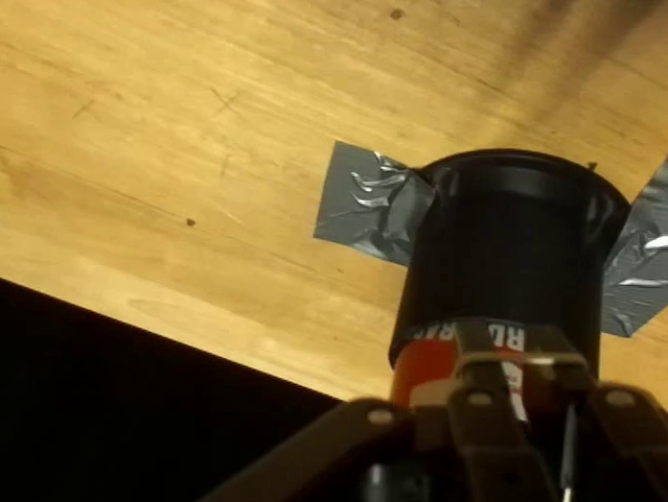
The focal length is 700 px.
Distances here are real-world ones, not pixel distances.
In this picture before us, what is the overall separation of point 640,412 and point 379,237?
21.3cm

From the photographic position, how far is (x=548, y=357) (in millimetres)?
148

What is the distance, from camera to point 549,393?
0.473 feet

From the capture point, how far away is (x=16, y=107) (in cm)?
31.4

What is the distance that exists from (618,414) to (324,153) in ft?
0.633

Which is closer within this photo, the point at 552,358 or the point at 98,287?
the point at 552,358

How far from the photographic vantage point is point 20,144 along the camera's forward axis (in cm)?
33.7

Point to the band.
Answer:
(522,359)

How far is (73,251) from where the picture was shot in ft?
1.336

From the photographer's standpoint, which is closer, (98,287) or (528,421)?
(528,421)

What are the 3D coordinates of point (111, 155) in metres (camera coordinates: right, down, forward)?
(-0.100, -0.043, 0.326)

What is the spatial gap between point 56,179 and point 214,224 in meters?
0.079

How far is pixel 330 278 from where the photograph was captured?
369mm

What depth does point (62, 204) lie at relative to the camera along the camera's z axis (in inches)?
14.59

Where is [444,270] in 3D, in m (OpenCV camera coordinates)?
(0.040, 0.007, 0.255)

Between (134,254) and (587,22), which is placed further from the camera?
(134,254)

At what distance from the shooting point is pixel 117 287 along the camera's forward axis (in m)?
0.429

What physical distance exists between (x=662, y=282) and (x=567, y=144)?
0.098 metres
